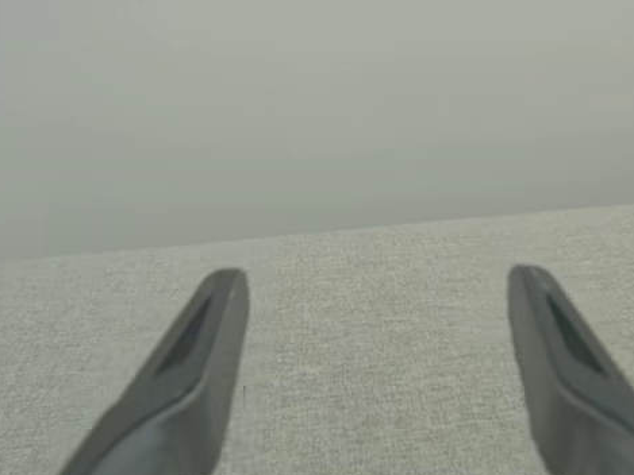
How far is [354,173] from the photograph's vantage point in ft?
1.95

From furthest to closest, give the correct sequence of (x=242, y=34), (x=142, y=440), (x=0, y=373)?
(x=242, y=34)
(x=0, y=373)
(x=142, y=440)

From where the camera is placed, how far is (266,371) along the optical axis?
26.3cm

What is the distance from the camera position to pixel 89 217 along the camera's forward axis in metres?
0.63

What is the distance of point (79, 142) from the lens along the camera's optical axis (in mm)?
588

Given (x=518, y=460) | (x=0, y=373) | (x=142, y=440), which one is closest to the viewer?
(x=142, y=440)

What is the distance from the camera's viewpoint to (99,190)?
61.4cm

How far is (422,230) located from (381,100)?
21.6 centimetres

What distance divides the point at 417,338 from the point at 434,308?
0.078 feet

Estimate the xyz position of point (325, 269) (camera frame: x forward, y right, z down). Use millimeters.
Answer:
(333, 5, 16)

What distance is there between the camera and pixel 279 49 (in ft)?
1.76

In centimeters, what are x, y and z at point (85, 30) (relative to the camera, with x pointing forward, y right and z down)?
(53.5, -18.3, -16.6)

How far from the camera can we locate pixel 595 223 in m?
0.36

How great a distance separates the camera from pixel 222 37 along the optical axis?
1.752 ft

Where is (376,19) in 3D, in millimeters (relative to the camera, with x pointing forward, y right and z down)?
(522, 48, -173)

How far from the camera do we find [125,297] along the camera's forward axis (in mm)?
329

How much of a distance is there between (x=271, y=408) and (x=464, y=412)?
0.232ft

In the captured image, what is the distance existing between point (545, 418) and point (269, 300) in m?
0.23

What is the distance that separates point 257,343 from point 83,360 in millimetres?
74

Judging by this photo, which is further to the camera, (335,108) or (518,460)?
(335,108)

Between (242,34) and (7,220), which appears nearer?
(242,34)

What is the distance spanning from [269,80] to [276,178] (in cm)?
9.2

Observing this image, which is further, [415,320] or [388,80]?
[388,80]
